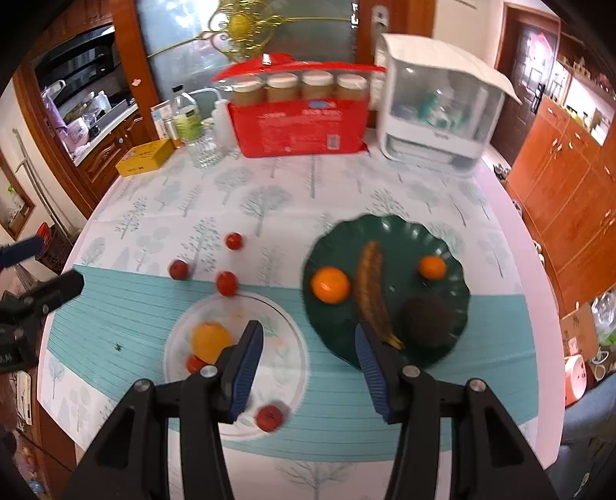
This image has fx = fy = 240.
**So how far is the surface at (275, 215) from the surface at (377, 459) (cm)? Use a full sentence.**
The direct distance between the surface at (275, 215) and the surface at (377, 459) works out to 39.9 centimeters.

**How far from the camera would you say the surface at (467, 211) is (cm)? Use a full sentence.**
The surface at (467, 211) sits 39.8 centimeters from the camera.

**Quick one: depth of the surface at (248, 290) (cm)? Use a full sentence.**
In camera coordinates, the surface at (248, 290) has a depth of 32.4 centimeters.

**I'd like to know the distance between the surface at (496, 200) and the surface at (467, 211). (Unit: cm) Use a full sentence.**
A string stretched from the surface at (496, 200) to the surface at (467, 211) would measure 13.2 centimeters.

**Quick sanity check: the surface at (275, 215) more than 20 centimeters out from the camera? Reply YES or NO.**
YES

